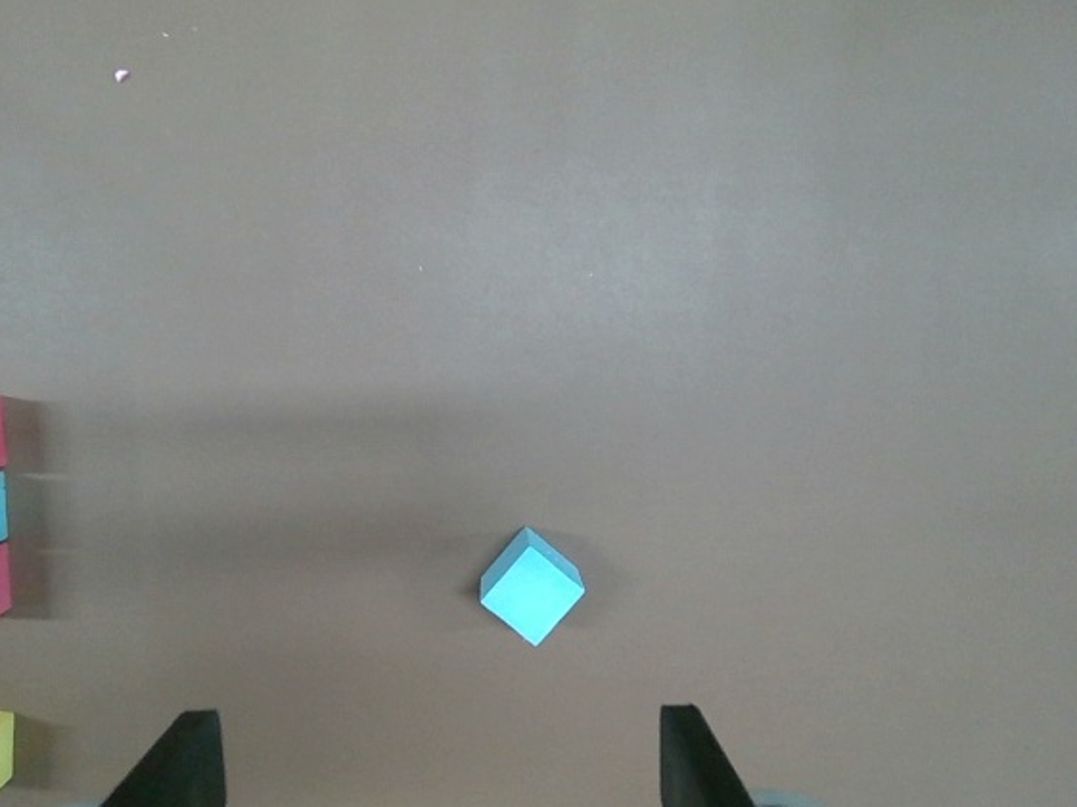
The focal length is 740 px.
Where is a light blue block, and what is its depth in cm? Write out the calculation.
Position in the image: (533, 585)
Edge pixels: (502, 619), (559, 554)
Span in pixels = √((559 - 502)² + (619 - 554)²) = 86 px
Physical span ≈ 6.8 cm
Distance = focal length × physical span / span in pixels = 740 × 6.8 / 86 = 58.5 cm
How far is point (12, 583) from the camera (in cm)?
63.5
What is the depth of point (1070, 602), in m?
0.646
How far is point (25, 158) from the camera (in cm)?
57.9
